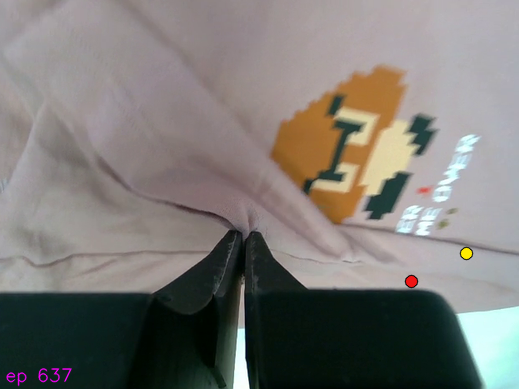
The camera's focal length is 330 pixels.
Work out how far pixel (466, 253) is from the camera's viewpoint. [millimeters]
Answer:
about 305 millimeters
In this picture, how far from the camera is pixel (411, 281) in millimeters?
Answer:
about 287 millimeters
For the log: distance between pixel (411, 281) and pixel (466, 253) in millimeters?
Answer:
about 67 millimeters
